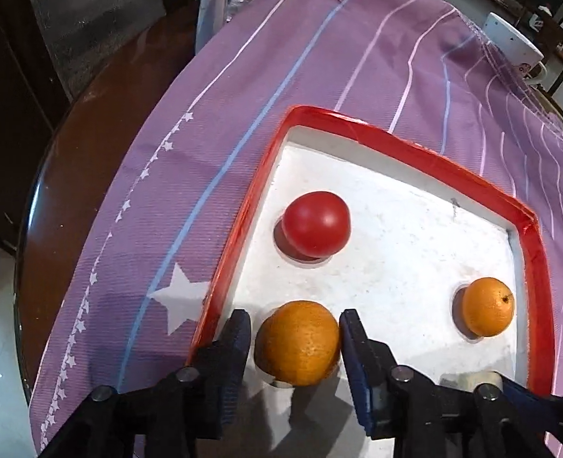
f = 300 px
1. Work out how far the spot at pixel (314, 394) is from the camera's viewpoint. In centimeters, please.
11.9 centimeters
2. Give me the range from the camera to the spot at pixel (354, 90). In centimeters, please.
19.5 centimeters
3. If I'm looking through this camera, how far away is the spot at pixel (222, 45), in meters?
0.187 meters
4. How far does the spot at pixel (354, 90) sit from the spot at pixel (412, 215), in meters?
0.100 meters
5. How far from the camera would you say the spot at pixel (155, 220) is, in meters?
0.145 meters
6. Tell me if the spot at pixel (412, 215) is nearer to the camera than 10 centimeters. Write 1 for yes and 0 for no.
0
